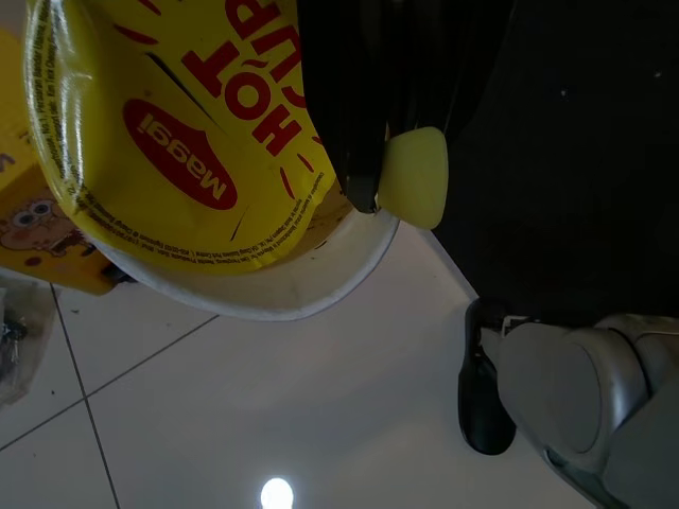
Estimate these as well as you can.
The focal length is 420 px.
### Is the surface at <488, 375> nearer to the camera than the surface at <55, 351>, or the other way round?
The surface at <488, 375> is the nearer one.

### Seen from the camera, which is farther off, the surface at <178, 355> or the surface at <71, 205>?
I think the surface at <178, 355>.

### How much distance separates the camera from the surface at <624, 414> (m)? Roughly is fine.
Around 0.21 m.

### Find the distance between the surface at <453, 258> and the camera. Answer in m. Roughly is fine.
0.62 m from the camera.

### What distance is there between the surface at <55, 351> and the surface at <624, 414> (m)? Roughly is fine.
Roughly 0.73 m.

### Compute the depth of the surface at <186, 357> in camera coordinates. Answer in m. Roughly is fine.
The surface at <186, 357> sits about 0.62 m away.

